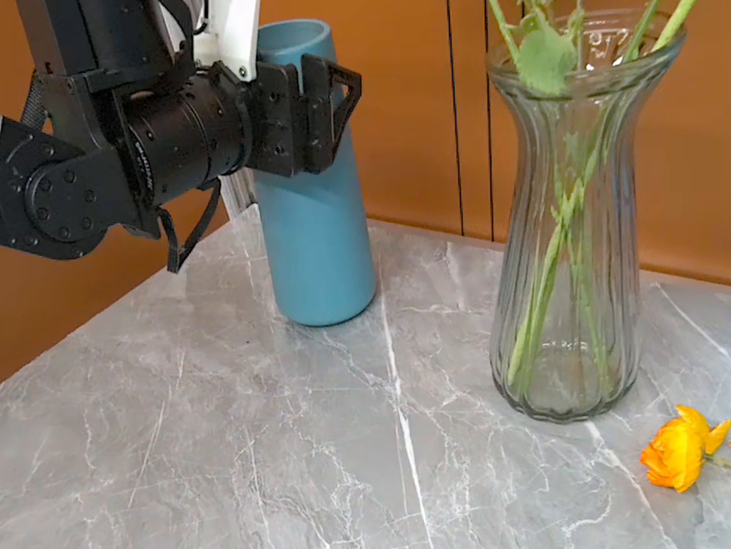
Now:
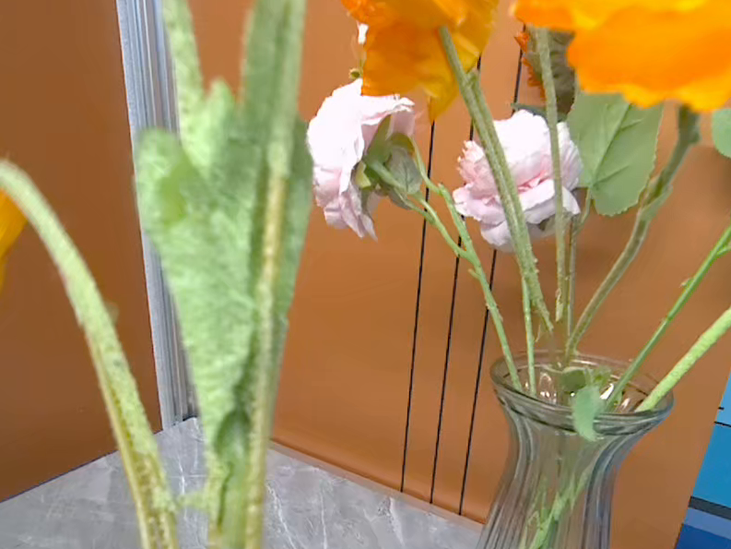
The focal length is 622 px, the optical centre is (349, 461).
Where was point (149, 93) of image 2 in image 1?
out of view
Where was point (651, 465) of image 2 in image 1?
[719, 141]
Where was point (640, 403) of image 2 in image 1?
[649, 48]
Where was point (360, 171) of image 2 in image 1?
out of view
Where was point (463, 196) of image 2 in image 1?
out of view
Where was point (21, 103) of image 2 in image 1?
out of view
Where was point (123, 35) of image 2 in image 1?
out of view
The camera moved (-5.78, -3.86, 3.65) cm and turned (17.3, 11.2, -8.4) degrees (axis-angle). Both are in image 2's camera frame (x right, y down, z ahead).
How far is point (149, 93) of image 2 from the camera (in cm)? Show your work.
Match in image 1: out of view, so can't triangulate
Depth ≈ 67.9 cm
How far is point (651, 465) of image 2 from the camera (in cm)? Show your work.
Match in image 1: (719, 141)
Lens distortion: small, but non-square pixels can throw off triangulation
Depth ≈ 53.8 cm
